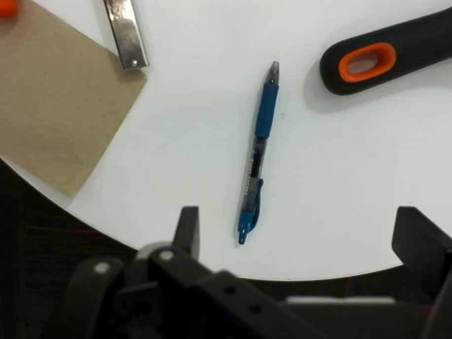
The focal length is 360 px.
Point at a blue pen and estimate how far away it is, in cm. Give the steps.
Position in the image: (250, 210)
Opposite edges: (244, 243), (276, 61)
Apparent span = √((276 - 244)² + (243 - 61)²) = 185 px
Physical span ≈ 14.2 cm
Depth = focal length × physical span / apparent span = 360 × 14.2 / 185 = 27.6 cm
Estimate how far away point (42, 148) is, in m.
0.26
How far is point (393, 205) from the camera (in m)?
0.30
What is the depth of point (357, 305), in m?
0.10
